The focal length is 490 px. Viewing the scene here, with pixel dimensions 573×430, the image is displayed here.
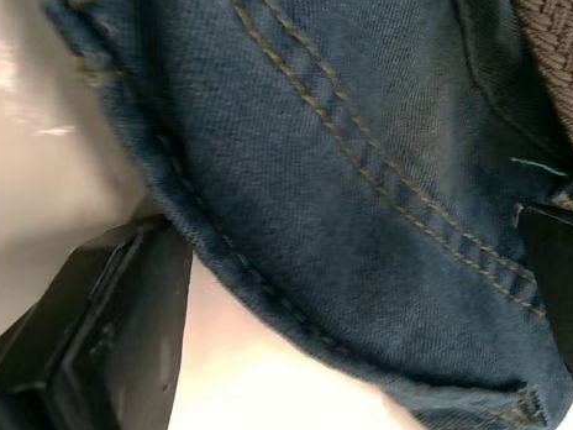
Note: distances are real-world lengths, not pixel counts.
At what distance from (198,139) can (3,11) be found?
0.035 m

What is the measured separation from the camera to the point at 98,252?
71mm

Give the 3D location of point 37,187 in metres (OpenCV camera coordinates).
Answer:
(-0.042, -0.005, 0.085)

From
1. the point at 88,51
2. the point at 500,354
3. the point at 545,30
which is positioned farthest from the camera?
the point at 500,354

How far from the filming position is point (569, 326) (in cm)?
8.0

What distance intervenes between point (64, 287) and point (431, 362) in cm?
8.3

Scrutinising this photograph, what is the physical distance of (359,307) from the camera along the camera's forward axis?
100 millimetres

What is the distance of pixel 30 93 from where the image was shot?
3.13 inches

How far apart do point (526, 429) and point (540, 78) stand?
103 mm

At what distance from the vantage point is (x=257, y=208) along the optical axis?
8.3 cm

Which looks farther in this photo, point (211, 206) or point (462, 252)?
point (462, 252)

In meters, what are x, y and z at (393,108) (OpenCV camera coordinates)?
(0.022, -0.022, 0.099)

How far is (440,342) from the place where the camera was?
114mm

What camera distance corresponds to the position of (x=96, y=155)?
0.284ft

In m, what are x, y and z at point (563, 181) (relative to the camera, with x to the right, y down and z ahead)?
(0.069, -0.008, 0.115)

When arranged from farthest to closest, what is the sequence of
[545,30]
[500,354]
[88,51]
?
1. [500,354]
2. [545,30]
3. [88,51]

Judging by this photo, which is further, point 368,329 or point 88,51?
point 368,329

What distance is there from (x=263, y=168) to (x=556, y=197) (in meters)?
0.077

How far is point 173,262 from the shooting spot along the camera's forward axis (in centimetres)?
7.9

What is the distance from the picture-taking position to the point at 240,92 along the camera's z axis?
74 mm

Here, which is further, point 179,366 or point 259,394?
point 259,394

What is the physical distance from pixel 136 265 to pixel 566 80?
94 millimetres

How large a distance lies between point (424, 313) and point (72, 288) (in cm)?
7.5
